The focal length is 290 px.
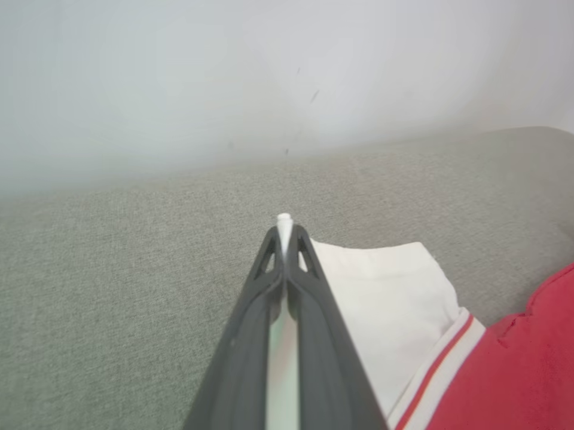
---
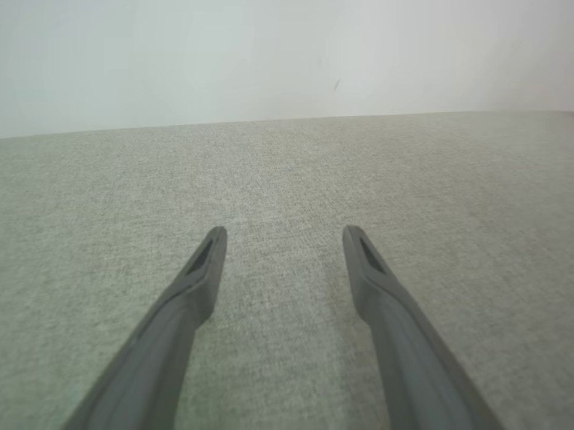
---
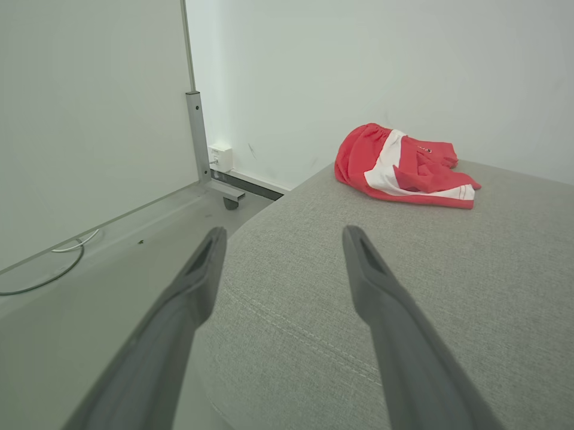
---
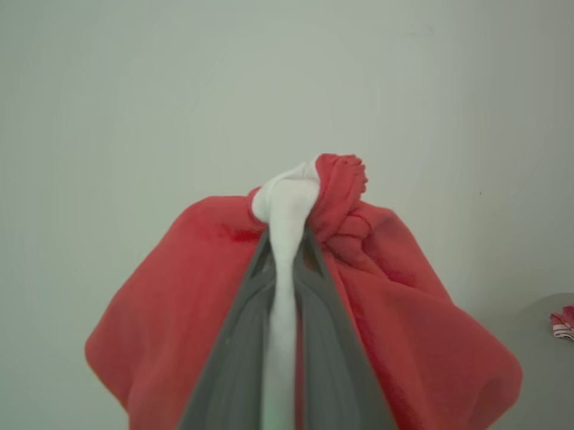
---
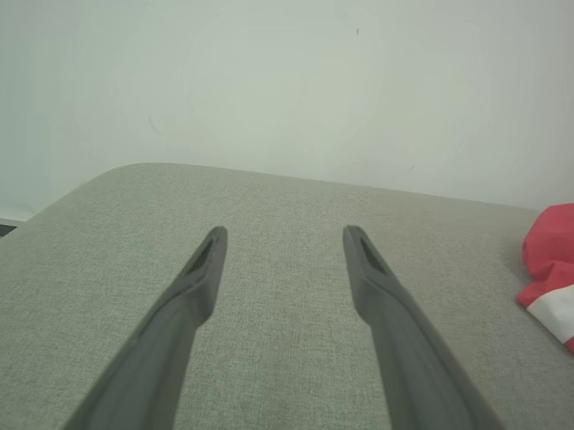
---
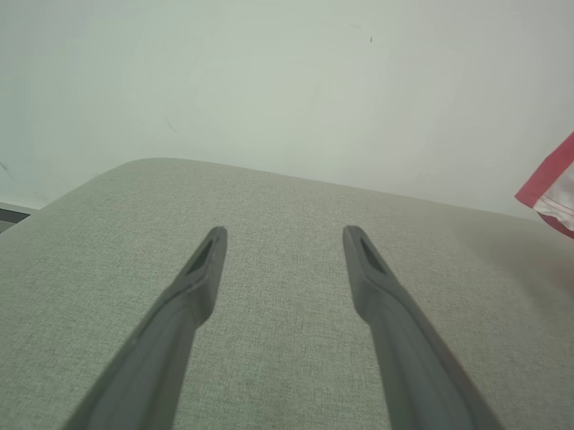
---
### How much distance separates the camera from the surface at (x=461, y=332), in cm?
24.7

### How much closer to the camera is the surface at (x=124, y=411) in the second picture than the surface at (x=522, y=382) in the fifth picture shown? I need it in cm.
14.7

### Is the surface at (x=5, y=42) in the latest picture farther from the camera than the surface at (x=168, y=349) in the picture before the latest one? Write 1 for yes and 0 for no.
1

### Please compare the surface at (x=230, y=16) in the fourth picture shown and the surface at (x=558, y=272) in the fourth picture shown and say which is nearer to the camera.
surface at (x=230, y=16) in the fourth picture shown

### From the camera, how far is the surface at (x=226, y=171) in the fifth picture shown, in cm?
50.0

